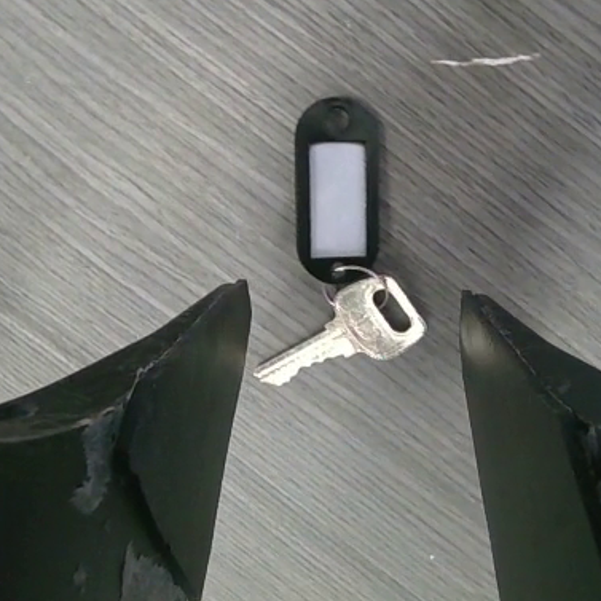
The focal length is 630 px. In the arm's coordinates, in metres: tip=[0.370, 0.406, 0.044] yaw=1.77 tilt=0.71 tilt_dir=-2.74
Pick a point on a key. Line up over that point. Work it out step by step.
Key: at (357, 327)
Where the gripper would land: (364, 281)
Error right in the picture: about -0.003 m
Error up in the picture: about -0.014 m
Picture right, in the arm's axes = (cos(yaw), sin(yaw)) = (cos(1.77), sin(1.77)) = (-0.198, 0.980)
Picture up, in the arm's axes = (-sin(yaw), cos(yaw)) = (-0.980, -0.198)
Move = error right * picture right + error up * picture up = -0.003 * (-0.198, 0.980) + (-0.014) * (-0.980, -0.198) = (0.014, 0.000) m
Target = tip + move = (0.370, 0.406) + (0.014, 0.000) = (0.384, 0.406) m
Distance to move = sqrt(0.014^2 + 0.000^2) = 0.014 m
Lined up to begin with (within 0.02 m)? 0.014 < 0.02, so yes
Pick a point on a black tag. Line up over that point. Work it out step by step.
Black tag: at (337, 131)
Where the gripper would land: (364, 281)
Error right in the picture: about -0.006 m
Error up in the picture: about 0.040 m
Picture right, in the arm's axes = (cos(yaw), sin(yaw)) = (cos(1.77), sin(1.77)) = (-0.198, 0.980)
Picture up, in the arm's axes = (-sin(yaw), cos(yaw)) = (-0.980, -0.198)
Move = error right * picture right + error up * picture up = -0.006 * (-0.198, 0.980) + 0.040 * (-0.980, -0.198) = (-0.038, -0.014) m
Target = tip + move = (0.370, 0.406) + (-0.038, -0.014) = (0.332, 0.392) m
Distance to move = sqrt((-0.038)^2 + (-0.014)^2) = 0.040 m
Lined up to begin with (within 0.02 m)? 0.040 >= 0.02, so no
